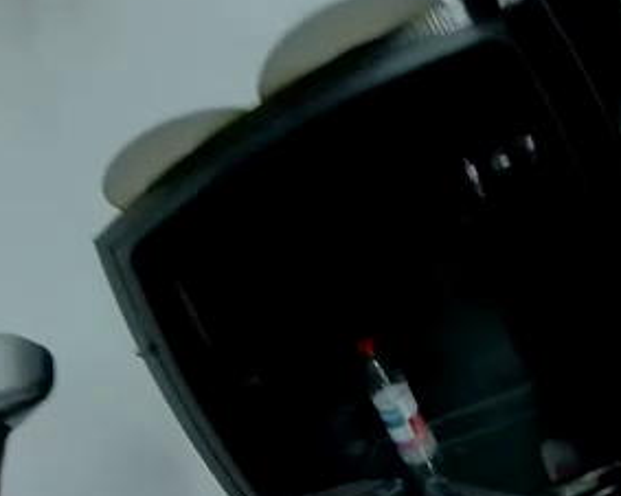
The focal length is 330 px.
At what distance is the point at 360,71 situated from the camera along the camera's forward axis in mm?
200

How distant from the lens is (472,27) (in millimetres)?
174

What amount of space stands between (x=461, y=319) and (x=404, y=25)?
0.371m

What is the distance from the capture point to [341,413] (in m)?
0.418

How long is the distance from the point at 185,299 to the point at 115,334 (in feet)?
2.079

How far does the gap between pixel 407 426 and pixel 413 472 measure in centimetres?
10.3

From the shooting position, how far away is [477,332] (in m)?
0.415

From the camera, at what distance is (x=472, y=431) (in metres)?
0.423

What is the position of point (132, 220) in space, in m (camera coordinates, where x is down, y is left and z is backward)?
(-0.025, 0.143, -0.271)

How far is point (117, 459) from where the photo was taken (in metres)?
0.636

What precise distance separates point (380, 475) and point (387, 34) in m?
0.514

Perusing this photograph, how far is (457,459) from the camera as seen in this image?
0.432m

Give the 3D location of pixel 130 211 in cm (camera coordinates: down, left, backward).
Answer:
(-3.2, 14.5, -27.2)

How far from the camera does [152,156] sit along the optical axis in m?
0.236

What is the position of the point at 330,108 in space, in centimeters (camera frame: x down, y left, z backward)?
(-8.7, -0.9, -20.8)

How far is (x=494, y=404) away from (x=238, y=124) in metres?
0.485

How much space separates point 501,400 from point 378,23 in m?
0.490

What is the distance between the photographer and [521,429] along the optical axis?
390 mm
